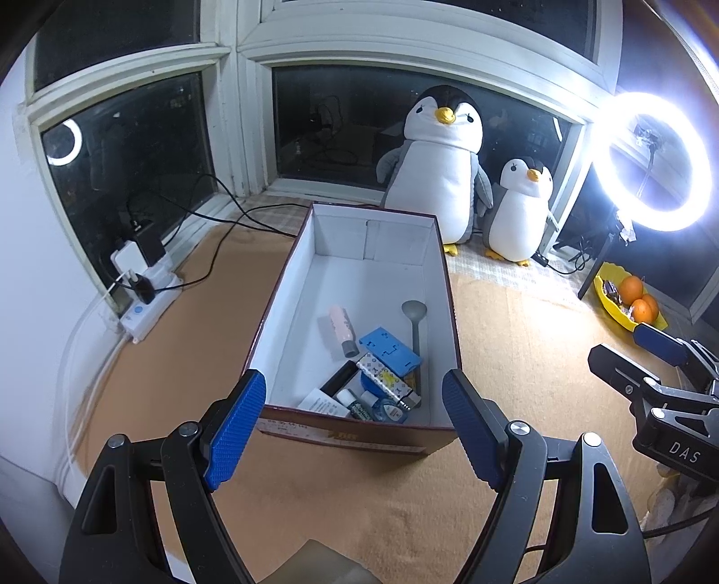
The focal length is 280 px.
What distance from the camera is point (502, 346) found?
363 mm

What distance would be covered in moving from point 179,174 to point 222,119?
0.150 metres

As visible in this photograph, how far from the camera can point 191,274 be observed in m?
0.423

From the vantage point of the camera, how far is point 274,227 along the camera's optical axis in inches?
20.63

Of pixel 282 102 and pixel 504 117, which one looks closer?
pixel 504 117

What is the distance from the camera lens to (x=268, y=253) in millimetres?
468

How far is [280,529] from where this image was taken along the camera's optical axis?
0.198 metres

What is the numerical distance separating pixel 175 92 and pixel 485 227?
668mm

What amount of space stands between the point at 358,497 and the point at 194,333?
30.2cm

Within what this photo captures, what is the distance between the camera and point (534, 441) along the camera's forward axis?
0.060m

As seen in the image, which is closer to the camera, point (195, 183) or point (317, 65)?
point (317, 65)

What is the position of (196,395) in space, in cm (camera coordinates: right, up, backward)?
(-19.6, -12.0, -28.7)

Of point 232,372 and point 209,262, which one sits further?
point 209,262

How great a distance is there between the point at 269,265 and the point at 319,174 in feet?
0.996

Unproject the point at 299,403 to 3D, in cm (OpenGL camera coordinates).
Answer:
(-6.3, -11.9, -29.6)

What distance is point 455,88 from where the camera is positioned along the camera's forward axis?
0.338 m

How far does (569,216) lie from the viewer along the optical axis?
1.530ft
